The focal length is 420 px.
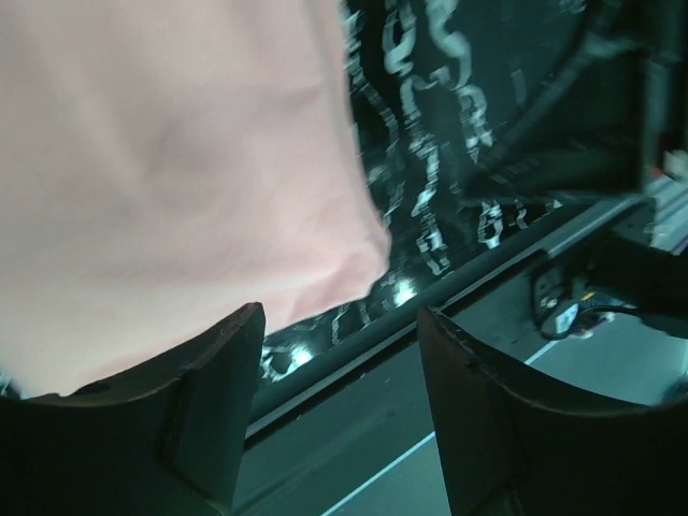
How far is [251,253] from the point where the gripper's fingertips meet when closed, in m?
0.09

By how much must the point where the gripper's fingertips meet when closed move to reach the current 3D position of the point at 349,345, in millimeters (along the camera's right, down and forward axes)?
(5, 47, 183)

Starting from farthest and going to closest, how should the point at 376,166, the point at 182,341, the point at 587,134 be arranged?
1. the point at 376,166
2. the point at 182,341
3. the point at 587,134

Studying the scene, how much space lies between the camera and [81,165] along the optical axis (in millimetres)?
180

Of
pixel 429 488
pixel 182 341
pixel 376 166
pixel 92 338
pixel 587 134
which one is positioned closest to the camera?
pixel 587 134

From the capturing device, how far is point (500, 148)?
0.20m

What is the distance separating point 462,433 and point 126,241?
0.17m

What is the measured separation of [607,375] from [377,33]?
565 mm

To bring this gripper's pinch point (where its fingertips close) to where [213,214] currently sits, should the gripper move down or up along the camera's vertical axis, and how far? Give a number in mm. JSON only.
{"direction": "up", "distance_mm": 43}

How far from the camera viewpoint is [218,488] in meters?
0.10

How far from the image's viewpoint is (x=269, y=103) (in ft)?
0.68

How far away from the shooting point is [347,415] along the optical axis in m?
0.35

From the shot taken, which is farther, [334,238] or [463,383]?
[334,238]

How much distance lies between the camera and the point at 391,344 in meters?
0.36

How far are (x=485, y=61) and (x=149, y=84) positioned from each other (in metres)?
0.23

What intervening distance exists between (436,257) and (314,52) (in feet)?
0.63

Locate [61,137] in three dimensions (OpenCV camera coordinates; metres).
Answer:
(-0.120, -0.053, 0.175)

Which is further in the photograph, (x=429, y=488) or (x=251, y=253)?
(x=429, y=488)

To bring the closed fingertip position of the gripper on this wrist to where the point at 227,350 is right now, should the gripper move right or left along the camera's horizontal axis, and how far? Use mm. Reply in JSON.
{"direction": "left", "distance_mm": 28}

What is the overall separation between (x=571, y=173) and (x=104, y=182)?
0.21 m

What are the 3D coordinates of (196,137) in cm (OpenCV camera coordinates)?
(-7.1, -5.9, 19.8)

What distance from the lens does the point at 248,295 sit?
23.4 centimetres

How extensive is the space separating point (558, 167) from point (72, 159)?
0.708ft

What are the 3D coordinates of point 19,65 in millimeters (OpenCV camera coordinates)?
(-129, -78, 164)

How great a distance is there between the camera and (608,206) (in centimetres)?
44.3

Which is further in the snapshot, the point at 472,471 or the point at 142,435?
the point at 472,471

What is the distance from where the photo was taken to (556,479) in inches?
2.30
